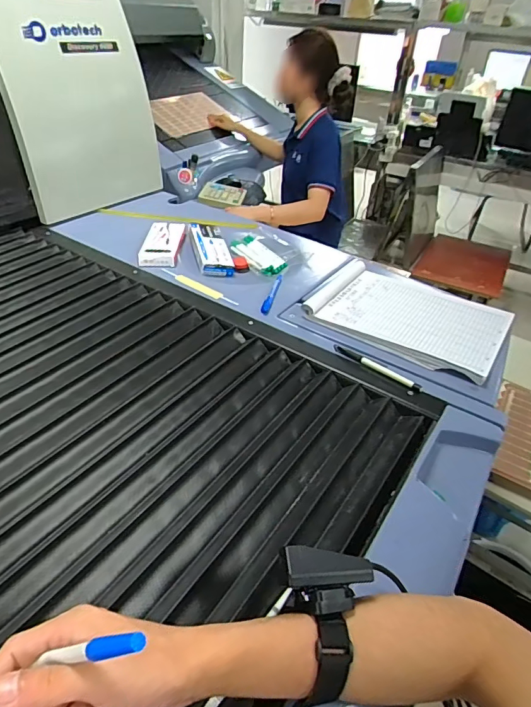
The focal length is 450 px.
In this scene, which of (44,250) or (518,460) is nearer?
(518,460)

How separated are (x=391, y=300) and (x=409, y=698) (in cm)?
63.9

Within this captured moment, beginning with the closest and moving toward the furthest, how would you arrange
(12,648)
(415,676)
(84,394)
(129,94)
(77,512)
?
1. (12,648)
2. (415,676)
3. (77,512)
4. (84,394)
5. (129,94)

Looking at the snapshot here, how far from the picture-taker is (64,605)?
0.399 meters

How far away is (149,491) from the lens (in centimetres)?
50.5

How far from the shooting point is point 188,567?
447 millimetres

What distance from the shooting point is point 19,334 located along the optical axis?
733 millimetres

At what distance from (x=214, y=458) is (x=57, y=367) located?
0.292 m

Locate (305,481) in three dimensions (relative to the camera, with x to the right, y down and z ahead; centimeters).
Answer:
(4.7, 15.1, 53.2)

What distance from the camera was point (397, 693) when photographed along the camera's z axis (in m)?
0.329

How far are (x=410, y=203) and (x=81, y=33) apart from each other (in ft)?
5.945

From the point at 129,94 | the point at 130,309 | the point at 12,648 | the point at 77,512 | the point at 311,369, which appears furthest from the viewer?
the point at 129,94

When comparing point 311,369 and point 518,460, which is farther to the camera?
point 518,460

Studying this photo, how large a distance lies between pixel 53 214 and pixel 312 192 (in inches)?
38.84

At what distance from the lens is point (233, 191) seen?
179.4 centimetres

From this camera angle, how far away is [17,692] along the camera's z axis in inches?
9.76

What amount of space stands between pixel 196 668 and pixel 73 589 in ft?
0.600

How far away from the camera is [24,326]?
2.466 ft

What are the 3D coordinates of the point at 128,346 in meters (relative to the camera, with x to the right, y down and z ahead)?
(-0.216, -0.011, 0.710)

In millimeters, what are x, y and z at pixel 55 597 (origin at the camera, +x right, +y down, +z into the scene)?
(-190, 221, 407)

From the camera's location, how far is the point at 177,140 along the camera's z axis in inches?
78.61

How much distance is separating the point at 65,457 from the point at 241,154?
6.289 feet

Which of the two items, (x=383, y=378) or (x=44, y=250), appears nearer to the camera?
(x=383, y=378)
